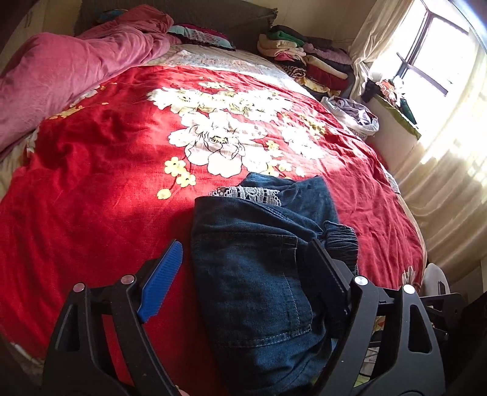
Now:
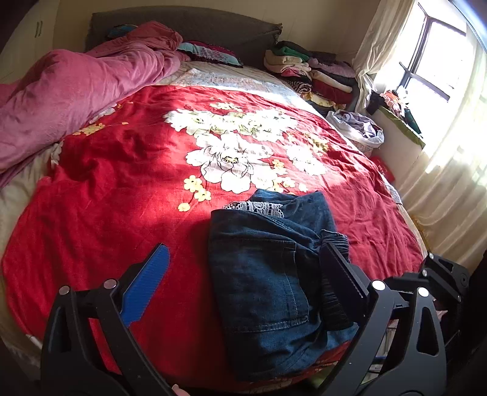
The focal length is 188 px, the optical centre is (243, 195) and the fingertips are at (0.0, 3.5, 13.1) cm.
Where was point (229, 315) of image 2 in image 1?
[217, 328]
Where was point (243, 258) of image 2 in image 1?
[233, 257]
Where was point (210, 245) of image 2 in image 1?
[193, 240]
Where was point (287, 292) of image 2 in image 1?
[287, 298]
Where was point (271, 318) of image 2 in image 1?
[269, 330]
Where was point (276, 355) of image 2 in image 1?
[274, 372]
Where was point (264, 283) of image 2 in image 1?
[259, 288]
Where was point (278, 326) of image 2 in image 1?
[276, 339]
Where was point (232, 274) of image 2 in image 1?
[220, 276]
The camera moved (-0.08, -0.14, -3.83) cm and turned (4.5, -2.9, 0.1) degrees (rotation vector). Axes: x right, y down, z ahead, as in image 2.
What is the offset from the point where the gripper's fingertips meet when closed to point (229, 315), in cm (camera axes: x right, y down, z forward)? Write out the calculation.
Same point in image 1: (217, 328)
Lens distortion: too large to triangulate
Estimated depth: about 14.8 cm
Right of the camera: about -1.3 cm
Down from the camera: about 11.2 cm
Offset = (right, down, depth) - fingertips = (-1.3, 11.2, 14.8) - (0.0, 3.5, 13.1) = (-1.3, 7.7, 1.7) cm
Between the fingers? no
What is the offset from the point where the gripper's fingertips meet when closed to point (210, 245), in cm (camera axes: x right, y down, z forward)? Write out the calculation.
Same point in image 1: (193, 240)
Lens distortion: small
Corrected for the turn = (193, 240) rotated by (-4.5, 2.9, -0.1) degrees = (202, 255)
Parallax in y = 255 - 245 = 10 px
Pixels from centre = 255 - 195 = 60 px
Depth = (focal length * move down - pixels from centre * move ahead) / parallax = (188 * (-0.14) - 60 * (-3.83)) / 10 = (-26.32 - (-229.8)) / 10 = 203.48 / 10 = 20.3 cm
Right of the camera: about -3.6 cm
Down from the camera: about 5.7 cm
Offset = (right, down, depth) - fingertips = (-3.6, 5.7, 20.3) - (0.0, 3.5, 13.1) = (-3.6, 2.2, 7.2) cm
Between the fingers? no
